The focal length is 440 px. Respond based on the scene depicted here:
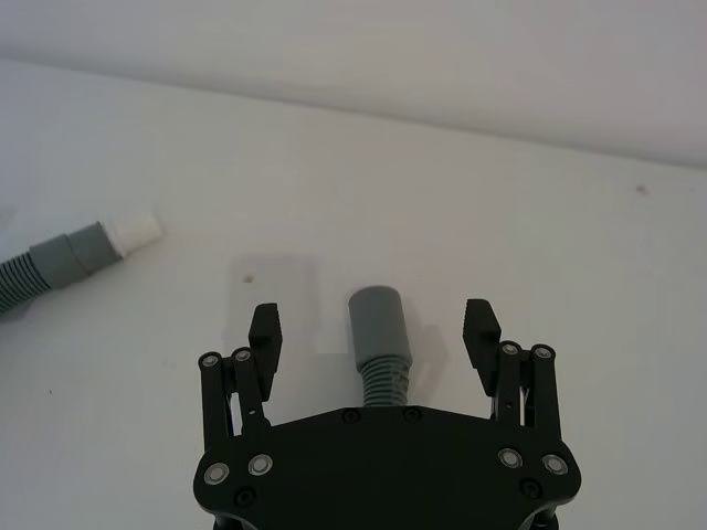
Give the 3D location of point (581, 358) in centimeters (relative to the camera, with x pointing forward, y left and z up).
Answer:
(24.7, -12.9, -5.4)

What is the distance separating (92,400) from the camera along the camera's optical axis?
0.222 metres

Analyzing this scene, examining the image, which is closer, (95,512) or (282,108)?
(95,512)

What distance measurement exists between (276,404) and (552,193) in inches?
9.34

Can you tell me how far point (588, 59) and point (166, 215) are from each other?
31.7cm

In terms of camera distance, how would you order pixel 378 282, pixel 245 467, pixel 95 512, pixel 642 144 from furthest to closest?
pixel 642 144, pixel 378 282, pixel 95 512, pixel 245 467

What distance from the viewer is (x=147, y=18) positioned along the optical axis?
358 mm

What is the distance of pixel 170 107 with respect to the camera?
34.2 cm

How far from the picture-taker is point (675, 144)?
13.48 inches

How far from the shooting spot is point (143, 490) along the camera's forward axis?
20.5 cm

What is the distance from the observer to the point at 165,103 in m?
0.345

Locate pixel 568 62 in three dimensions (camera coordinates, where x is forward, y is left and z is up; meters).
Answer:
(0.316, -0.156, 0.149)

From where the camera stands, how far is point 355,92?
0.376m

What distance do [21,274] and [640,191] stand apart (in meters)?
0.400

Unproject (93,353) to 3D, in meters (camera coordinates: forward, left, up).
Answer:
(0.234, 0.142, -0.048)

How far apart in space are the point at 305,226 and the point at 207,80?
0.648 ft

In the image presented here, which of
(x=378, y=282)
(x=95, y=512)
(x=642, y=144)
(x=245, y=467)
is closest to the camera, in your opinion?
(x=245, y=467)

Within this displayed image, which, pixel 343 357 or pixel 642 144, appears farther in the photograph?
pixel 642 144

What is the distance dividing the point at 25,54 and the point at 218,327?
0.331 m

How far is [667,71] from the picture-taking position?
1.003 feet

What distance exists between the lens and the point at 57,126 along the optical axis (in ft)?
1.066

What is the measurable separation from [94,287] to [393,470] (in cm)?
22.6

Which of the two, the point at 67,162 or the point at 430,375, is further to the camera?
the point at 67,162
